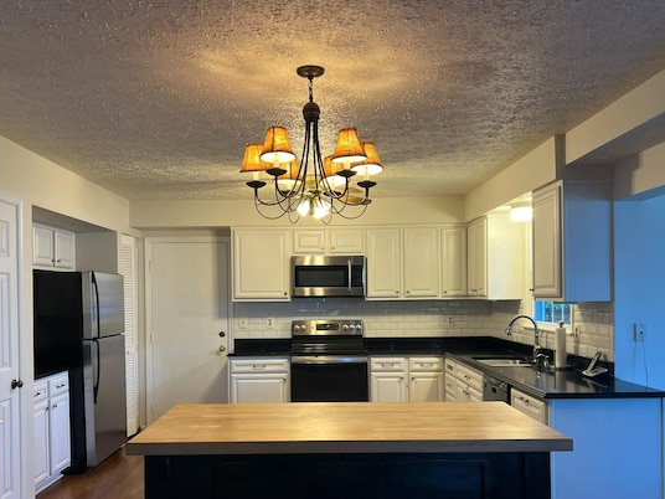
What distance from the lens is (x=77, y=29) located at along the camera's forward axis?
6.22ft

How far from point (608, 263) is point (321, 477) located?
2309 mm

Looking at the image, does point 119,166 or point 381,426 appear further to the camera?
point 119,166

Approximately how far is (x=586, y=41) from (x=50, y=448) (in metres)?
4.03

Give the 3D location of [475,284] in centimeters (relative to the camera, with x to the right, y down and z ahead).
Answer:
(134, 33, 541)

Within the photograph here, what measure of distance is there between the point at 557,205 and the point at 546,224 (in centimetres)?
21

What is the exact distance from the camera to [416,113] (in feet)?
9.74

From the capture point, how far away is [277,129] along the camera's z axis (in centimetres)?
230

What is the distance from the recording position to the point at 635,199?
11.5 feet

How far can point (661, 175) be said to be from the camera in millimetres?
3068

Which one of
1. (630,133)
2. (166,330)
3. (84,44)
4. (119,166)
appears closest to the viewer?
(84,44)

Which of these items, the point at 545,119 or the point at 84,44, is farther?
the point at 545,119

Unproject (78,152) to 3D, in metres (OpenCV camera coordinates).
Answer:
(-1.63, -0.63, 3.61)

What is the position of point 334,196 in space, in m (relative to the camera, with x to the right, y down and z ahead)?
(0.01, -0.27, 2.96)

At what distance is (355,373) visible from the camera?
5.36m

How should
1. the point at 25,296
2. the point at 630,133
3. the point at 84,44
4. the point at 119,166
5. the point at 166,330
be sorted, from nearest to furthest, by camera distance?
the point at 84,44 < the point at 630,133 < the point at 25,296 < the point at 119,166 < the point at 166,330

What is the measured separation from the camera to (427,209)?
18.9ft

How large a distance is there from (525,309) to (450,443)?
3.22 m

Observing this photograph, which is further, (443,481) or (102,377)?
(102,377)

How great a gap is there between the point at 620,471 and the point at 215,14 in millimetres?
3105

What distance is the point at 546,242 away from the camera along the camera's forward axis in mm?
3787

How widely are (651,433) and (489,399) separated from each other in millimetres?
1180

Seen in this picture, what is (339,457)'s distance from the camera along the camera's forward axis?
2249 mm
